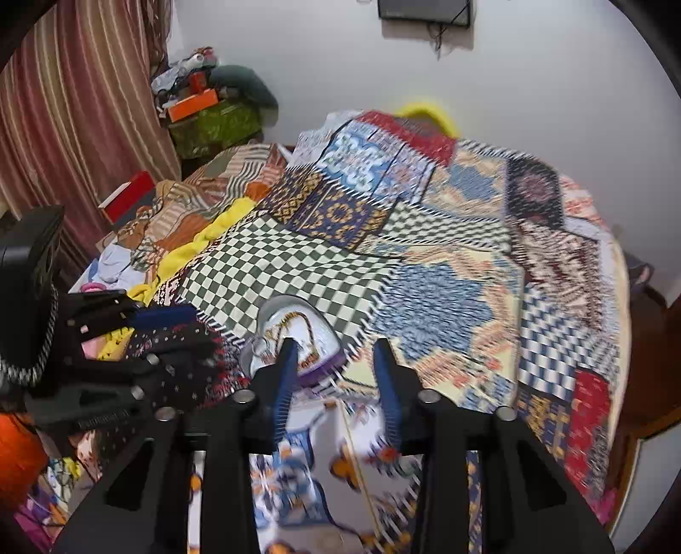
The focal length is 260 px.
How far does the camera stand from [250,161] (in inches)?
35.72

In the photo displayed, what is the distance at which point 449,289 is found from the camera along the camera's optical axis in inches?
11.24

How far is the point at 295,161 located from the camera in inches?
20.78

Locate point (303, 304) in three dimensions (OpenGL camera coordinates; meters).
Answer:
(-0.029, -0.023, -0.275)

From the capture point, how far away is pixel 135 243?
66.6cm

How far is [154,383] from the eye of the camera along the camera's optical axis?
0.390 feet

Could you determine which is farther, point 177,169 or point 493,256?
point 177,169

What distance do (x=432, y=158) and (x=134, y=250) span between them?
0.867 m

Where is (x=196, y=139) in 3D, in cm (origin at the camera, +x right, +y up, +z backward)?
(-79.0, 83.8, -123.1)

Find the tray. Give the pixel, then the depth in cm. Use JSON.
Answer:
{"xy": [328, 330], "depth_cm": 25.0}

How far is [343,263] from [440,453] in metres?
0.308

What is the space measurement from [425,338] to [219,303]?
249mm

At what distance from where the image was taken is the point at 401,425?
7.0 cm

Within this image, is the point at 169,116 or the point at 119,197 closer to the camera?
the point at 119,197

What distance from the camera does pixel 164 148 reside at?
4.294 ft

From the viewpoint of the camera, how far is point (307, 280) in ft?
1.070

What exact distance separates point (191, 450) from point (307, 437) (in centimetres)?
14.3

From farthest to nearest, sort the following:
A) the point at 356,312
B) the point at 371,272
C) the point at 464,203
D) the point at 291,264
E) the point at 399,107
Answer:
the point at 399,107
the point at 464,203
the point at 291,264
the point at 371,272
the point at 356,312
